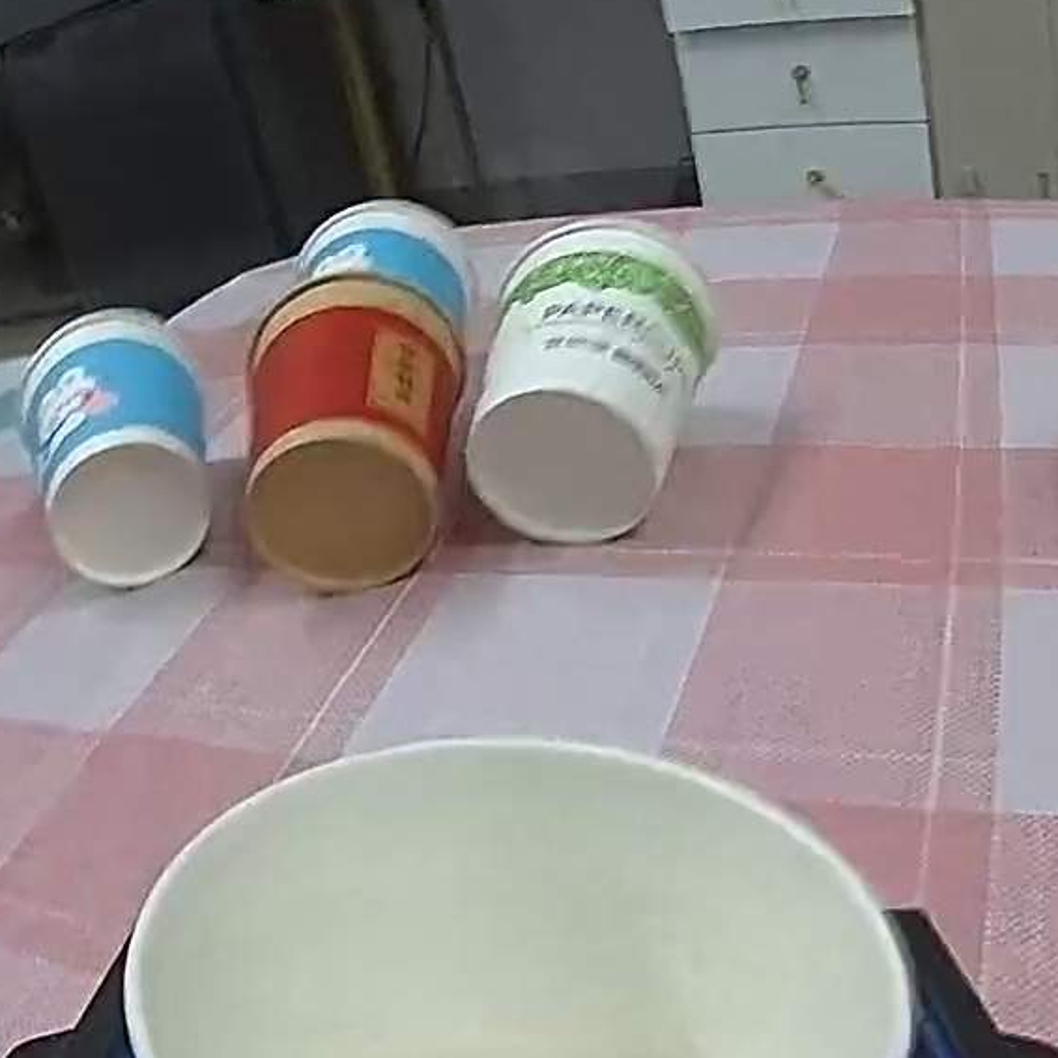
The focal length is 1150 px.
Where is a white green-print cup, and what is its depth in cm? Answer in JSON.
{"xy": [600, 357], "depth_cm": 30.5}
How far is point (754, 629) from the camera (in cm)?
28.2
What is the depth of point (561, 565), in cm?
32.3
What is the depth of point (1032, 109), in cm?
135.7
